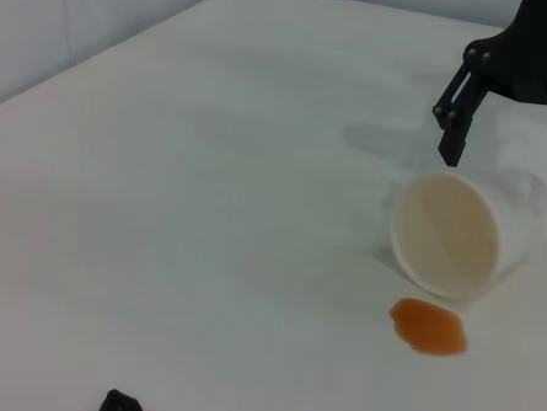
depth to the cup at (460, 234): 41.9 cm
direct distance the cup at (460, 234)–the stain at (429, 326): 5.8 cm
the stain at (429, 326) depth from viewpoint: 39.5 cm
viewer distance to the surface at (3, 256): 41.1 cm
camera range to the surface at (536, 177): 56.1 cm
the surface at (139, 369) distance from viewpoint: 34.6 cm
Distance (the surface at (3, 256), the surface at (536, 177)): 37.7 cm
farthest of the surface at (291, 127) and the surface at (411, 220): the surface at (291, 127)
